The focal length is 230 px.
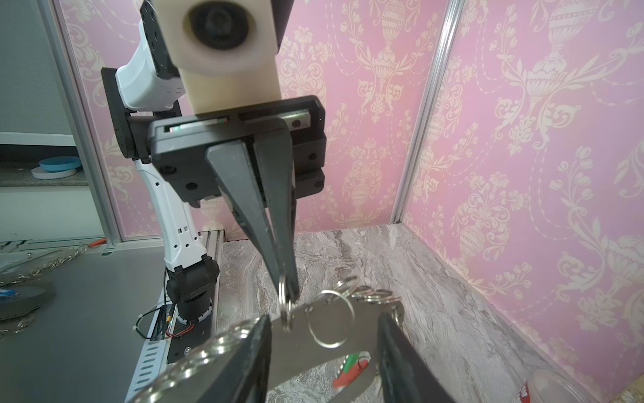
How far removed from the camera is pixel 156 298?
533 millimetres

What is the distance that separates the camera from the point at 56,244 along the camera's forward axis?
25.32 inches

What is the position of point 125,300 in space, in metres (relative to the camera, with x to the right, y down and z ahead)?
(-0.456, 0.223, 0.519)

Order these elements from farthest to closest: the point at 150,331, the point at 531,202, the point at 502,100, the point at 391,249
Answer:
1. the point at 391,249
2. the point at 502,100
3. the point at 531,202
4. the point at 150,331

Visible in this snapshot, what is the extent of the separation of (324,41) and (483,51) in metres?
0.469

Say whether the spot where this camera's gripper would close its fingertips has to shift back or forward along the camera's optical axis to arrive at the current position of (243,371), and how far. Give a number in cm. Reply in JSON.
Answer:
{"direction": "back", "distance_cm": 2.8}

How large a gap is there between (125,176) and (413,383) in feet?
2.671

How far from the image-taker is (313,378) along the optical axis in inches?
16.91

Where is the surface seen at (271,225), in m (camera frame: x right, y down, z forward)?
(-0.026, 0.014, 0.114)

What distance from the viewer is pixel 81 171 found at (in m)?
0.682

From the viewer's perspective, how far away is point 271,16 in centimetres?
8.7

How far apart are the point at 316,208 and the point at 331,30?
55.0cm

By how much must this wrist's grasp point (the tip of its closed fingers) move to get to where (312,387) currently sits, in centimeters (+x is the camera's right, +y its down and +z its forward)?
(-1.9, 28.0, 32.2)

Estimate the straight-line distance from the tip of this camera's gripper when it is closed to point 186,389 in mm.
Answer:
65

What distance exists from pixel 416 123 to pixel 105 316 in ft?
3.425

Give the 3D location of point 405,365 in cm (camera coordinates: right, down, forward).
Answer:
(2.4, 4.7, 6.8)

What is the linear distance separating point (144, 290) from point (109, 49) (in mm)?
537

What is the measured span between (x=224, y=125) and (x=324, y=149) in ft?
0.223

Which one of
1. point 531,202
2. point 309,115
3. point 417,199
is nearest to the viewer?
point 309,115

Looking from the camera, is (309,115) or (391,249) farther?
(391,249)

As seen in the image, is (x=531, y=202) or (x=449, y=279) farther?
(x=449, y=279)

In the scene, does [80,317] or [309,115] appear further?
[80,317]

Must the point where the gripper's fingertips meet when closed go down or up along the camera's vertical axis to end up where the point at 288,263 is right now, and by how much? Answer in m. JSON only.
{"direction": "up", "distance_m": 0.020}

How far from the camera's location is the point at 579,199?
48.3cm

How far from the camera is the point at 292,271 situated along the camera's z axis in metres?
0.108

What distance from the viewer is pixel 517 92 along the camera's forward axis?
58.6 cm

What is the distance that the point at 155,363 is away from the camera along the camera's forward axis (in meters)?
0.418
